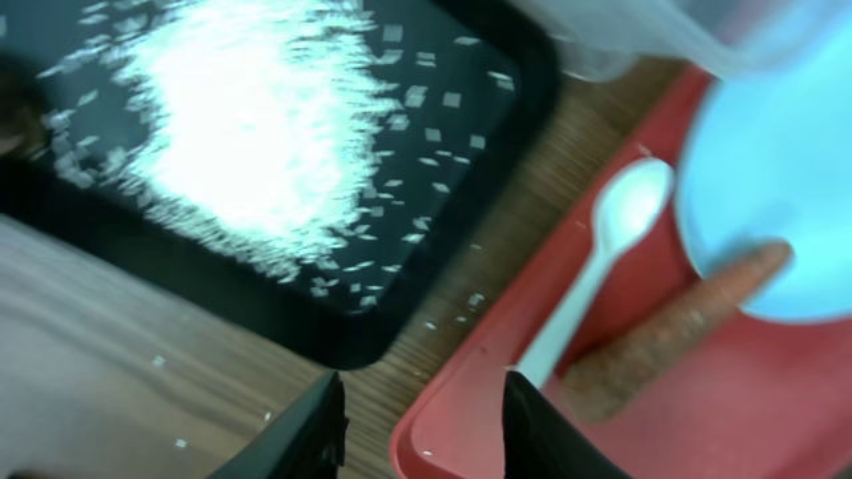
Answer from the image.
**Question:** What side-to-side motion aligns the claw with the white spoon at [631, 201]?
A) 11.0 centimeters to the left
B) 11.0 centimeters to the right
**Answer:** B)

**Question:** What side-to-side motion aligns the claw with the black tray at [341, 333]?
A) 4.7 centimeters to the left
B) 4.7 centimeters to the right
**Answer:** A)

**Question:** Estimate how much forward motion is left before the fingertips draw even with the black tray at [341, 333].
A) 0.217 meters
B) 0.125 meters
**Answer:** B)

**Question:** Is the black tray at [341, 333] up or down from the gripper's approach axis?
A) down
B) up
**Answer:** A)

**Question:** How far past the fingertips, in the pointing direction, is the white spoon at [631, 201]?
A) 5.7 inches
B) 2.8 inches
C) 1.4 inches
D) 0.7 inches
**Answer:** A)

